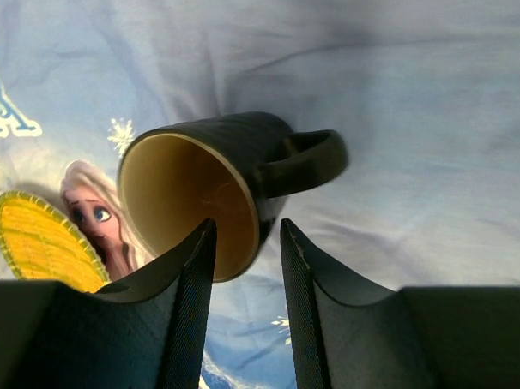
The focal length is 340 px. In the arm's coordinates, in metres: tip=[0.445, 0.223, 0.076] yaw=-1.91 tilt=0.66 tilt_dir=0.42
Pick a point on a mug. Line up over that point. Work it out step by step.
Mug: pixel (187, 183)
Going straight down, the gripper lands at: (290, 183)
Error right in the image ≈ -0.034 m
Error up in the image ≈ 0.010 m
Image right, in the arm's axes = (cos(yaw), sin(yaw)) = (cos(-1.91), sin(-1.91)) = (-0.333, -0.943)
Image up, in the arm's axes = (-sin(yaw), cos(yaw)) = (0.943, -0.333)
Move = error right × image right + error up × image up = -0.034 × (-0.333, -0.943) + 0.010 × (0.943, -0.333) = (0.021, 0.029) m
Target = tip + move = (0.445, 0.223) + (0.021, 0.029) = (0.466, 0.252) m
Distance to move = √(0.021² + 0.029²) = 0.036 m
Lined up to begin with (within 0.02 m)? 0.036 ≥ 0.02, so no
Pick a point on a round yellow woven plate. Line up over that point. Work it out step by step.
Round yellow woven plate: pixel (42, 245)
Going straight down, the gripper lands at: (290, 183)
Error right in the image ≈ -0.274 m
Error up in the image ≈ -0.130 m
Image right, in the arm's axes = (cos(yaw), sin(yaw)) = (cos(-1.91), sin(-1.91)) = (-0.333, -0.943)
Image up, in the arm's axes = (-sin(yaw), cos(yaw)) = (0.943, -0.333)
Move = error right × image right + error up × image up = -0.274 × (-0.333, -0.943) + (-0.130) × (0.943, -0.333) = (-0.031, 0.302) m
Target = tip + move = (0.445, 0.223) + (-0.031, 0.302) = (0.414, 0.525) m
Distance to move = √((-0.031)² + 0.302²) = 0.304 m
Lined up to begin with (within 0.02 m)? 0.304 ≥ 0.02, so no
